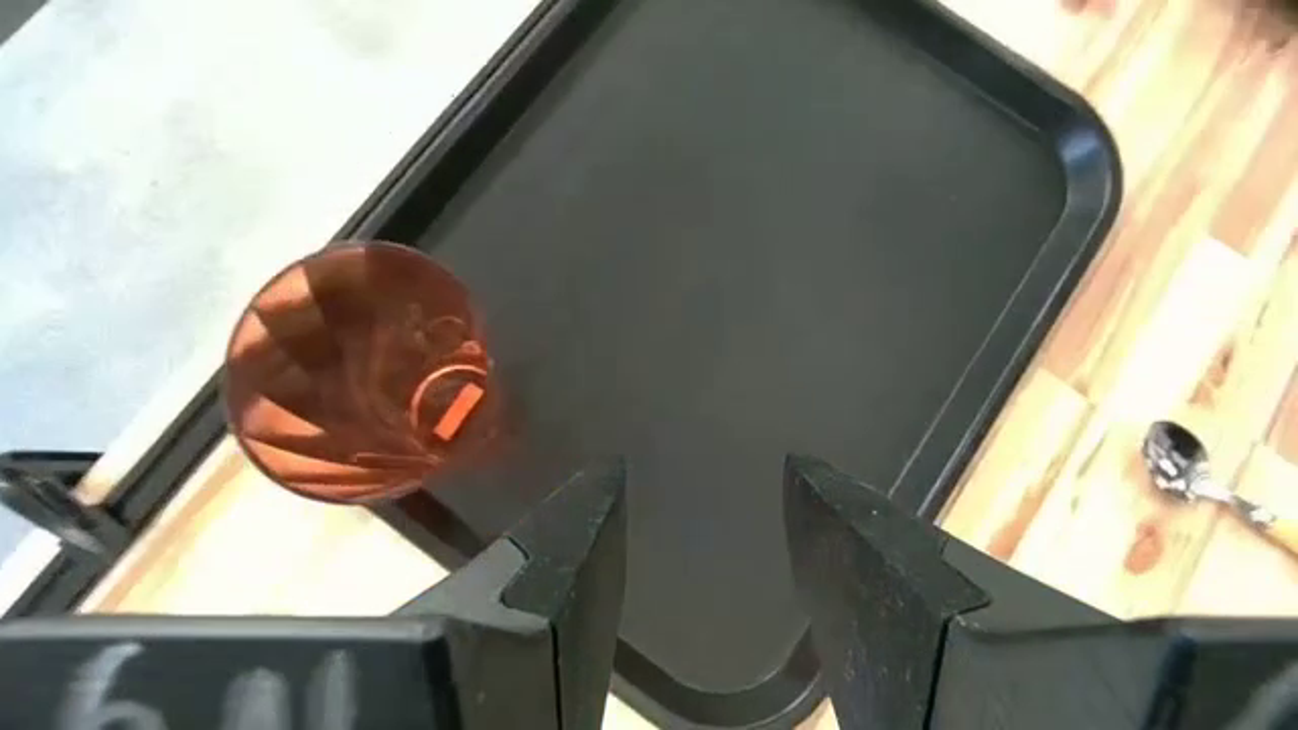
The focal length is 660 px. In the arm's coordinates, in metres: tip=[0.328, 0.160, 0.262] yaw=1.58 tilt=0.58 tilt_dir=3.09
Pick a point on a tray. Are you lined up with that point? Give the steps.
Tray: at (759, 199)
Spot straight below the gripper: (655, 511)
Error right in the image ~ 0.066 m
Error up in the image ~ 0.190 m
Image right, in the arm's axes = (cos(yaw), sin(yaw)) = (cos(1.58), sin(1.58)) = (-0.009, 1.000)
Image up, in the arm's axes = (-sin(yaw), cos(yaw)) = (-1.000, -0.009)
Move = error right * image right + error up * image up = 0.066 * (-0.009, 1.000) + 0.190 * (-1.000, -0.009) = (-0.191, 0.064) m
Target = tip + move = (0.328, 0.160) + (-0.191, 0.064) = (0.137, 0.224) m
Distance to move = sqrt((-0.191)**2 + 0.064**2) = 0.201 m
Lined up (within 0.02 m)? 0.201 >= 0.02, so no
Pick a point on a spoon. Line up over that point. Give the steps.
Spoon: at (1173, 453)
Spot straight below the gripper: (655, 511)
Error right in the image ~ 0.306 m
Error up in the image ~ 0.031 m
Image right, in the arm's axes = (cos(yaw), sin(yaw)) = (cos(1.58), sin(1.58)) = (-0.009, 1.000)
Image up, in the arm's axes = (-sin(yaw), cos(yaw)) = (-1.000, -0.009)
Move = error right * image right + error up * image up = 0.306 * (-0.009, 1.000) + 0.031 * (-1.000, -0.009) = (-0.034, 0.306) m
Target = tip + move = (0.328, 0.160) + (-0.034, 0.306) = (0.294, 0.466) m
Distance to move = sqrt((-0.034)**2 + 0.306**2) = 0.308 m
Already lined up (within 0.02 m)? 0.308 >= 0.02, so no
